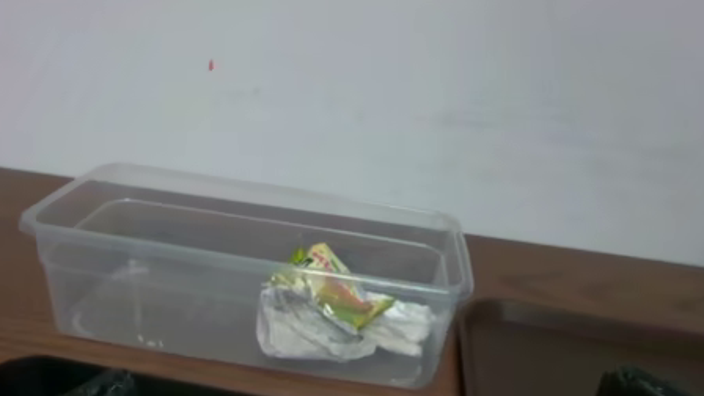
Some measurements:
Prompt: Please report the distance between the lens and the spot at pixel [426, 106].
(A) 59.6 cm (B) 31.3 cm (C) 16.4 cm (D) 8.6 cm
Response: (A) 59.6 cm

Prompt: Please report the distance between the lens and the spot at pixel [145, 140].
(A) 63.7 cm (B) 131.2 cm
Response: (A) 63.7 cm

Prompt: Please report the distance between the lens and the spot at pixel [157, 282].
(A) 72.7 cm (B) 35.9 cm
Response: (B) 35.9 cm

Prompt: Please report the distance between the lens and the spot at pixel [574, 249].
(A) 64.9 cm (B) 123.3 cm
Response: (A) 64.9 cm

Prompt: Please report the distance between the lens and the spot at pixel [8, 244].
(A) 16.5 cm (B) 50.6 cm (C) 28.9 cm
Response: (B) 50.6 cm

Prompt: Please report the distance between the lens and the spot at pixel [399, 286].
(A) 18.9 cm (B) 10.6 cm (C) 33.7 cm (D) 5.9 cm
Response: (C) 33.7 cm

